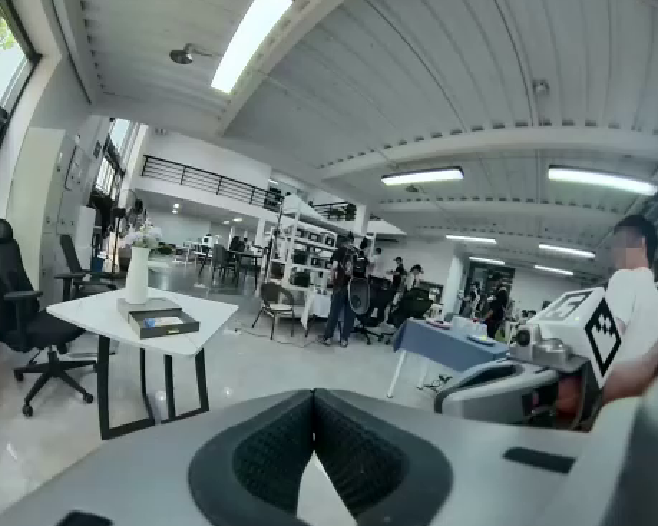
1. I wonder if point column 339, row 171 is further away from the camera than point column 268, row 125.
Yes
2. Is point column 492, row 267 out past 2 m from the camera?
Yes
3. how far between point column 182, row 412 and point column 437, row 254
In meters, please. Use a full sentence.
Between point column 182, row 412 and point column 437, row 254, the distance is 5.77 m.
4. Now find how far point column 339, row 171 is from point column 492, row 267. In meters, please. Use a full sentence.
The distance separating point column 492, row 267 and point column 339, row 171 is roughly 4.56 m.
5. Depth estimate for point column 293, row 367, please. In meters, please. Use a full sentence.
From where the picture was taken, point column 293, row 367 is about 2.05 m away.
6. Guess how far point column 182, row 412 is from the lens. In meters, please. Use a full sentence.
The estimated depth of point column 182, row 412 from the camera is 1.01 m.
